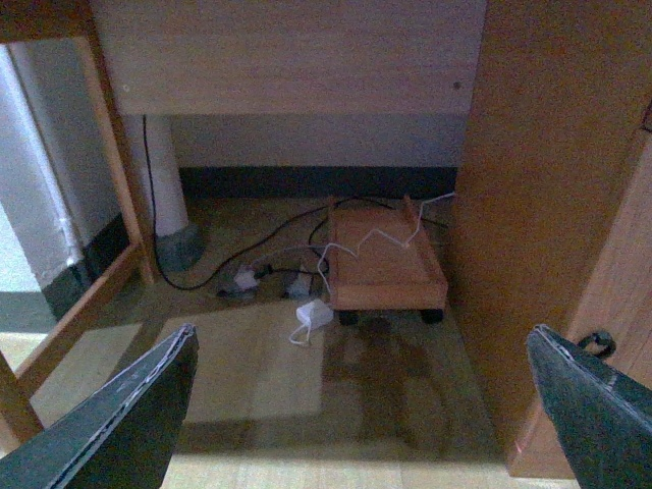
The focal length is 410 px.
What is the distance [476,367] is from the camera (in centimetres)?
76.1

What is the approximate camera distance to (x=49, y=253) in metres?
0.86

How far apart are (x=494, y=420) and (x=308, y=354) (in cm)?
36.4

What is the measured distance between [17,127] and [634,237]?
0.98 meters

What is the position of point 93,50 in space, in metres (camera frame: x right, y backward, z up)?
(-0.441, -0.760, 0.377)

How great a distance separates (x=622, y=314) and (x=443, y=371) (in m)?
0.41

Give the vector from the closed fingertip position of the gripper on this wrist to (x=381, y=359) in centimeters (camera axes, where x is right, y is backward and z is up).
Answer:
(10.4, -72.2, -20.0)

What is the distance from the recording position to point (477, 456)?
25.11 inches

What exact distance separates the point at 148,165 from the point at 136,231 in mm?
164

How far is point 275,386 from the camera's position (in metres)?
0.77

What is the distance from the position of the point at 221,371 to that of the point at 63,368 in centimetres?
30.3

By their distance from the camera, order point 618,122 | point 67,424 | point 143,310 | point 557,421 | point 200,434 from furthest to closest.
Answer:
point 143,310 > point 200,434 > point 618,122 > point 557,421 > point 67,424

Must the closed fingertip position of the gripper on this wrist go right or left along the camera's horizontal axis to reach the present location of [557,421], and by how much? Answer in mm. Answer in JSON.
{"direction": "right", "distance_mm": 43}

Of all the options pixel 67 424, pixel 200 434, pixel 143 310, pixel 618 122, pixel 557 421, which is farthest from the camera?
pixel 143 310

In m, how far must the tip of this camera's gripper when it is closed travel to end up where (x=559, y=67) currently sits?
0.52

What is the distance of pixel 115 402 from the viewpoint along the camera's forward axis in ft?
0.23

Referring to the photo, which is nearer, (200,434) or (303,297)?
(200,434)

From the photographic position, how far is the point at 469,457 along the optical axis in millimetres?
637

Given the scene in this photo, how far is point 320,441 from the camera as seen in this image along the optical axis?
2.196ft

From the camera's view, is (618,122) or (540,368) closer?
(540,368)

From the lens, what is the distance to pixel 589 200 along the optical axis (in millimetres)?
419

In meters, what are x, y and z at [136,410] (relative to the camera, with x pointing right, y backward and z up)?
(-0.035, -0.073, -0.029)

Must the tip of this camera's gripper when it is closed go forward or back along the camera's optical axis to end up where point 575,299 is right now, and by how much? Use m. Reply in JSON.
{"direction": "forward", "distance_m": 0.339}

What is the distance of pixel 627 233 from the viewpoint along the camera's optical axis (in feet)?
1.27

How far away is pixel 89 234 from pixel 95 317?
0.20m

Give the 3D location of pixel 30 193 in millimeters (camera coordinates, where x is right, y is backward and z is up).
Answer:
(-593, -804, 113)

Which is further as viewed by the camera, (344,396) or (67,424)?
(344,396)
